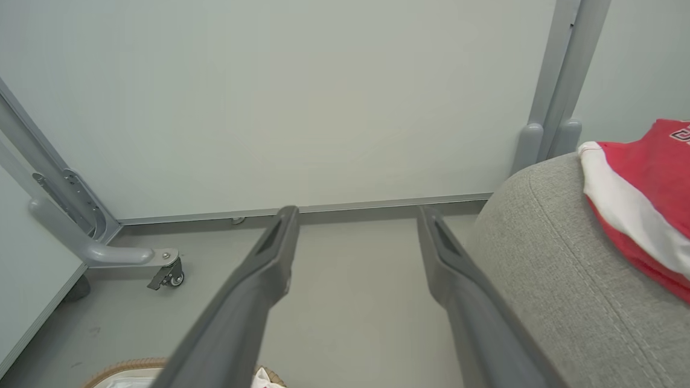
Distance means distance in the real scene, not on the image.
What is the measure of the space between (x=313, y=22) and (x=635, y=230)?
0.455m

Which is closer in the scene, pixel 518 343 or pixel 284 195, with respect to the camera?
pixel 518 343

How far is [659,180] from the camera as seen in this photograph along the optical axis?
0.599 ft

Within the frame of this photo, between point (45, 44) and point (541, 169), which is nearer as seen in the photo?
point (541, 169)

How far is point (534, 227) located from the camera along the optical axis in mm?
252

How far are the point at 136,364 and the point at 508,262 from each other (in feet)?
1.525

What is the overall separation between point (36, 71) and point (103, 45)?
0.160m

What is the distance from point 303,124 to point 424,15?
0.879ft

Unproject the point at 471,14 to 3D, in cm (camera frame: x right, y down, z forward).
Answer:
(18.9, -26.7, 43.1)

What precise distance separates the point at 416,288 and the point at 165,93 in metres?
0.587

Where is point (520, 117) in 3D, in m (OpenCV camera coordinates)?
(0.316, -0.138, 0.525)

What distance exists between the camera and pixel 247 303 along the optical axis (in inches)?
2.89

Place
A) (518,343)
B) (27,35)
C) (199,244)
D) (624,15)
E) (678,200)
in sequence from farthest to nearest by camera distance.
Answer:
1. (199,244)
2. (27,35)
3. (624,15)
4. (678,200)
5. (518,343)

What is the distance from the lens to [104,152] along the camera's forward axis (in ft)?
2.014

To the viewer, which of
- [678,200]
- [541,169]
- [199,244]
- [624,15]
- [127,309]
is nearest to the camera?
[678,200]

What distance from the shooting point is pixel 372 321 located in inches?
20.91

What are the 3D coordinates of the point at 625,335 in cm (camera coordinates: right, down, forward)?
(16.6, 8.4, 16.8)

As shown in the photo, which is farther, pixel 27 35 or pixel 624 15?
pixel 27 35

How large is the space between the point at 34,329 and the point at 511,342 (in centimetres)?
80.2

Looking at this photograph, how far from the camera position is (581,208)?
233mm

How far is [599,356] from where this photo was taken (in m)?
0.173

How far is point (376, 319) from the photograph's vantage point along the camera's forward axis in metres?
0.532

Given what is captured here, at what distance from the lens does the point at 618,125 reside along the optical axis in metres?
0.524
